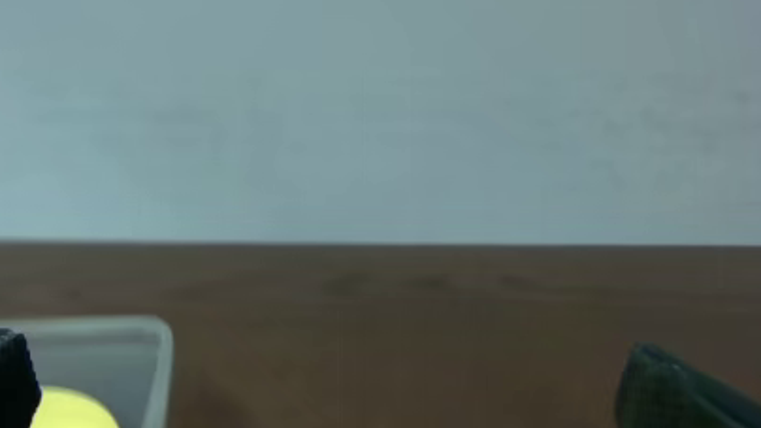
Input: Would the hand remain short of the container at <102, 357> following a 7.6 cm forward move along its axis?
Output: Yes.
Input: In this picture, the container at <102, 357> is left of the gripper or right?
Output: left
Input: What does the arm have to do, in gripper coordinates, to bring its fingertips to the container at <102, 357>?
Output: Left 11.6 cm / down 15.7 cm / forward 18.1 cm.
